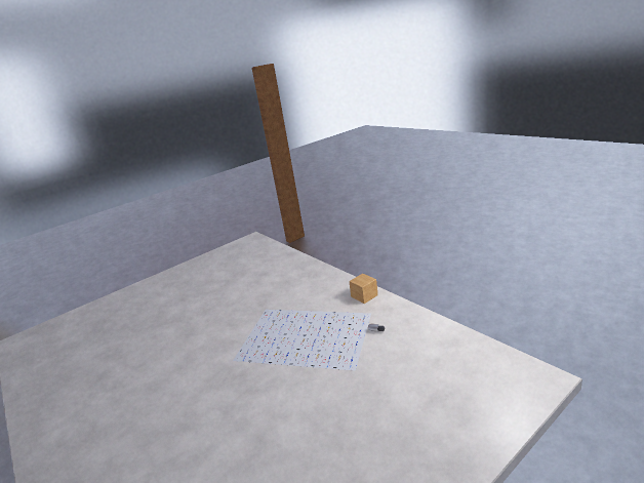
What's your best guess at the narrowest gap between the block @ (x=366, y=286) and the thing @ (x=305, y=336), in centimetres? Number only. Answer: 4.0
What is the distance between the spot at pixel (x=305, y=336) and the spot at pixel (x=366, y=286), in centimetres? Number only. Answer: 21.2
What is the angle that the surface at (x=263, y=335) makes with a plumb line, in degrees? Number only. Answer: 90
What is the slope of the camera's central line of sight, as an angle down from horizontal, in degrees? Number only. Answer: 25
